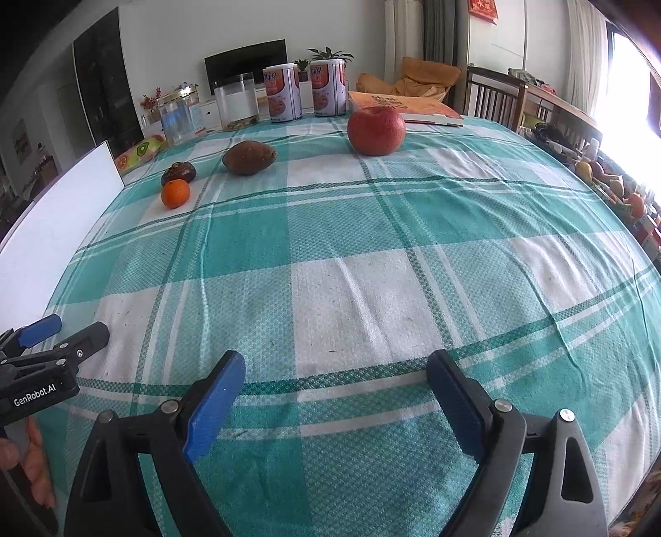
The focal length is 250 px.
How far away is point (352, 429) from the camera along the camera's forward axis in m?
0.097

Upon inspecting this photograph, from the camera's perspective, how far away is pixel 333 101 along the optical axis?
0.385 metres

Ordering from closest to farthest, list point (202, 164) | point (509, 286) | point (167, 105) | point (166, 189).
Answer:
point (509, 286) < point (166, 189) < point (202, 164) < point (167, 105)

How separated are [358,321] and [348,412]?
0.048 metres

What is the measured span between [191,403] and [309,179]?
0.219 metres

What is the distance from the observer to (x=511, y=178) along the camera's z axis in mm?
241

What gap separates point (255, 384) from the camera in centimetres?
11.1

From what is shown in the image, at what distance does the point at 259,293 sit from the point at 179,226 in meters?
0.127

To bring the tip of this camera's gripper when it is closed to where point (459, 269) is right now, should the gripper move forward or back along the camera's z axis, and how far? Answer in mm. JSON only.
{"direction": "forward", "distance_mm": 24}

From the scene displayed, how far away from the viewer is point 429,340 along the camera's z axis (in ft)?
0.403

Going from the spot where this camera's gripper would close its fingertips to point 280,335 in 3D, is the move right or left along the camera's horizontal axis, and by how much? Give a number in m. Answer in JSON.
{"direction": "left", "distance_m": 0.029}

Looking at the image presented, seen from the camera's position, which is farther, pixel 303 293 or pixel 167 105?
pixel 167 105

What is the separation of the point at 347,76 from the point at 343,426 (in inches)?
115.51

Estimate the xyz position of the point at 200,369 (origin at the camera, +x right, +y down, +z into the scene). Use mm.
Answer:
(-70, 45, 115)

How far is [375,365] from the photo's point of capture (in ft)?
0.379

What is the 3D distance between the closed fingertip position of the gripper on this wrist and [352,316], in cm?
2.2

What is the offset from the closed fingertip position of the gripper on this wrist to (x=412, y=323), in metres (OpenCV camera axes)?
(0.040, -0.015, 0.000)

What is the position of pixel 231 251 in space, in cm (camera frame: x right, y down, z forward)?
(-7.4, -2.3, 17.4)

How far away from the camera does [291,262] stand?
6.38 inches

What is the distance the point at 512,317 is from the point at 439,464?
96 millimetres

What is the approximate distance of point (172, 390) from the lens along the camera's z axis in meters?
0.107

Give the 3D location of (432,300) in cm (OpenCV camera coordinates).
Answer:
(5.6, 0.9, 13.8)

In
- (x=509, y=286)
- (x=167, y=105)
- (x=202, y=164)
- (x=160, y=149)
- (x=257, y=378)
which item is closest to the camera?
(x=257, y=378)

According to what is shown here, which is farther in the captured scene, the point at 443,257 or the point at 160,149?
the point at 160,149

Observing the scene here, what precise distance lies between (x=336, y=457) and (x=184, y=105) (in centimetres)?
57.0

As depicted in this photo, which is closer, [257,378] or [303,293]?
[257,378]

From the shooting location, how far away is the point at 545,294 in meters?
0.134
